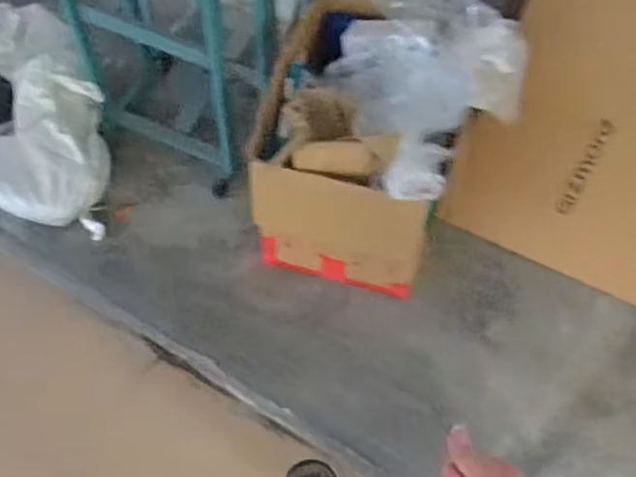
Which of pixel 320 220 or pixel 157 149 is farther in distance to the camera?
pixel 157 149

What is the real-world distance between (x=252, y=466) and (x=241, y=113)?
35.51 inches

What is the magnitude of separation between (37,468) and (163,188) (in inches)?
37.24

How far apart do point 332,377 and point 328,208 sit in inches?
16.61

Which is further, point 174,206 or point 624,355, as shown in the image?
point 174,206

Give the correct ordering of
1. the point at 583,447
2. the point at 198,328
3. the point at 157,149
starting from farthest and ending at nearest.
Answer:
the point at 157,149 → the point at 198,328 → the point at 583,447

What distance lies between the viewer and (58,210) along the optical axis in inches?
63.68

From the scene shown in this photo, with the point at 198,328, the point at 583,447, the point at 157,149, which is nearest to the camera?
the point at 583,447

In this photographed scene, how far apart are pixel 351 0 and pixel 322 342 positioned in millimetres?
812

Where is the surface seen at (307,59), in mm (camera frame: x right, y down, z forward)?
(-25, -443, 1624)

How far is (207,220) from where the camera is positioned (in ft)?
5.343

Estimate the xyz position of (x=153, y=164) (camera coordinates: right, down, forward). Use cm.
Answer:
(-47.1, -20.7, 185.2)

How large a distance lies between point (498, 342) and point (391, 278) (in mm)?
305

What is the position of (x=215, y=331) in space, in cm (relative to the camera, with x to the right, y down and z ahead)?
(-25.5, 23.3, 156.0)

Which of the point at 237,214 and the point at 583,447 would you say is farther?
the point at 237,214

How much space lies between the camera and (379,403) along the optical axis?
58.07 inches

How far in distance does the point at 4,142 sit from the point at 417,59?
990 mm

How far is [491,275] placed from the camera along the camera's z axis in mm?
1540

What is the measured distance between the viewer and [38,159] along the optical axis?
1594mm

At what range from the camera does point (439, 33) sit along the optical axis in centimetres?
145.2

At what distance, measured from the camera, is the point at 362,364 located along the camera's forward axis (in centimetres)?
152.2

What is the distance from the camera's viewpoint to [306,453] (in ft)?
4.734

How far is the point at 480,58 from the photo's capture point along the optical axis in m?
1.419
